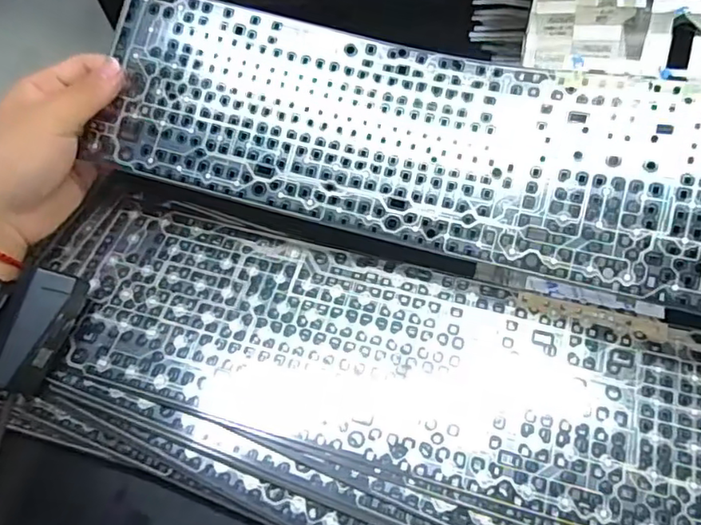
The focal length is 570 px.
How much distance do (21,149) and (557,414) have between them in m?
0.350

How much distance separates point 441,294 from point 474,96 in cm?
12.4

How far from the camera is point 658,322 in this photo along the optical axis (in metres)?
0.332

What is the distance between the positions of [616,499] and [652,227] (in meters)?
0.142

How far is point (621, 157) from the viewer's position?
0.991 feet

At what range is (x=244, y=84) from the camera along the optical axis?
14.01 inches

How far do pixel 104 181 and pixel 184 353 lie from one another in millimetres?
150

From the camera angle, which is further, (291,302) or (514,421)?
(291,302)

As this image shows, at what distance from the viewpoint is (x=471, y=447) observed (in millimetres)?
313

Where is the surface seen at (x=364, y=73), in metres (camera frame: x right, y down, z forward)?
(0.009, -0.120, 0.349)

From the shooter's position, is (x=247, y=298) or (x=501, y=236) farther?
(x=247, y=298)

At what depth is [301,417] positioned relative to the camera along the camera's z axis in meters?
0.326

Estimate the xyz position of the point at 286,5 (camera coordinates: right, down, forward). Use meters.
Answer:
(-0.047, -0.190, 0.408)

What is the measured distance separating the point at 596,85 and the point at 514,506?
0.234 meters

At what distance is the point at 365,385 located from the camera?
33.2cm

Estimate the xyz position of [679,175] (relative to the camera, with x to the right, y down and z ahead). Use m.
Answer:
(0.174, -0.047, 0.289)

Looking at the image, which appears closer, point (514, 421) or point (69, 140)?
point (514, 421)

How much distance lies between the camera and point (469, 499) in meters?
0.303

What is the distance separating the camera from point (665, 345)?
1.067 ft

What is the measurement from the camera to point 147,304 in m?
0.368

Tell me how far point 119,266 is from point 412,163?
0.675 feet
